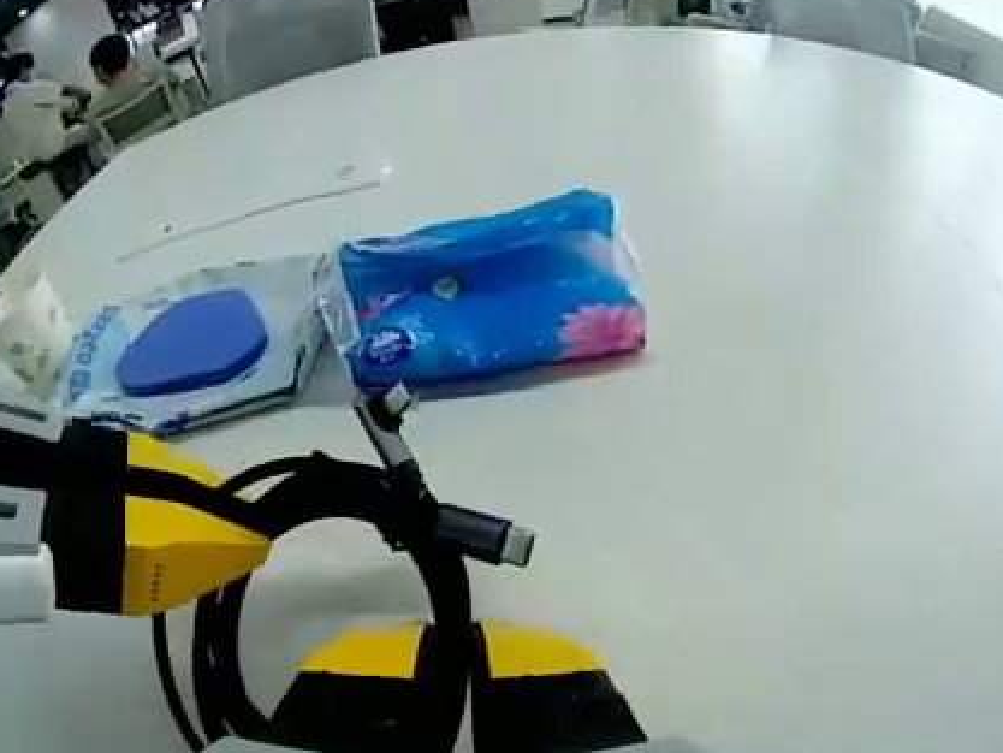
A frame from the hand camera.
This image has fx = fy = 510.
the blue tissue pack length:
5.2 inches.
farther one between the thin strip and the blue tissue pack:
The thin strip.
